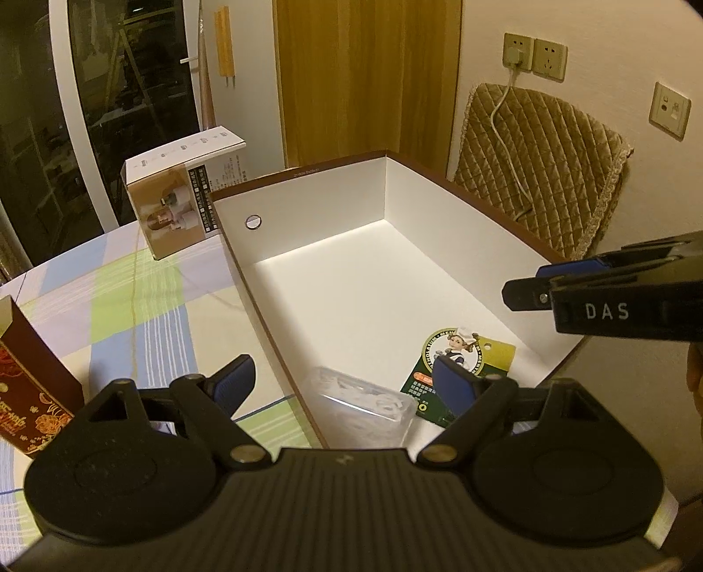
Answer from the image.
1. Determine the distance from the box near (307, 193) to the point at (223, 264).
About 150 mm
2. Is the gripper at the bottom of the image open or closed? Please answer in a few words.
The gripper is open.
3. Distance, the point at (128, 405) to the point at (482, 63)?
About 916 mm
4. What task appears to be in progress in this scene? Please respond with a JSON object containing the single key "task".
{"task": "moving items into or out of an open white container on a table"}
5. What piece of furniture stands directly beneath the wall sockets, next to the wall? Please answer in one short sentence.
A chair with a quilted cover stands beneath the wall sockets.
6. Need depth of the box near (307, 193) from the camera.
About 404 mm
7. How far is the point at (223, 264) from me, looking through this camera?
About 429 mm
